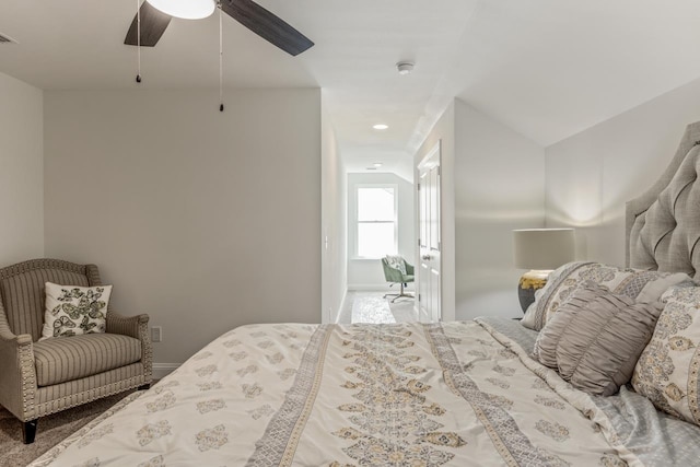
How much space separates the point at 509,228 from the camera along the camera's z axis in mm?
3633

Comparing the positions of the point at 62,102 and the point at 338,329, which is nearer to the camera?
the point at 338,329

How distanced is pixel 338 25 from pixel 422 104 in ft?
5.72

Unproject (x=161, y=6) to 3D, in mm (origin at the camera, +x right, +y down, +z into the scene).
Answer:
(-692, -835, 1620)

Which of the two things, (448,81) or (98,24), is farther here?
(448,81)

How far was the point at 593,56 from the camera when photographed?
7.54ft

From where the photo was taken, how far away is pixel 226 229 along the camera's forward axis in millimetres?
3590

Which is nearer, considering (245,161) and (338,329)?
(338,329)

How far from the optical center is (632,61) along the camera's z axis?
85.2 inches

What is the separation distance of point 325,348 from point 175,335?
2126 mm

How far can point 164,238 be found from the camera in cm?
360

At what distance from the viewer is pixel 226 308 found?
11.8ft

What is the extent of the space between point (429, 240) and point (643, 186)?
2786 millimetres

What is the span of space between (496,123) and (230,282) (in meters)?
2.54

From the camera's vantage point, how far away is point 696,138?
6.39ft

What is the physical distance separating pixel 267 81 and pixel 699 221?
9.35ft

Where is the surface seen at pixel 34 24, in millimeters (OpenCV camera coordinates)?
(-1766, -1169, 2471)

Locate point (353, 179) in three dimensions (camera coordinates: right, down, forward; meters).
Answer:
(0.08, -1.08, 8.94)

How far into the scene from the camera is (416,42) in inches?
108

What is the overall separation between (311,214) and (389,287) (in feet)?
17.8

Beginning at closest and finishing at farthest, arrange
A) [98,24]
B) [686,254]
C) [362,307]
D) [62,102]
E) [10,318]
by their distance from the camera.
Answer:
1. [686,254]
2. [98,24]
3. [10,318]
4. [62,102]
5. [362,307]

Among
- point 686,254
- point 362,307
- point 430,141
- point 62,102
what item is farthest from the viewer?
point 362,307

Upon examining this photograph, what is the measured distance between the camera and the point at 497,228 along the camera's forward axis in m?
3.63
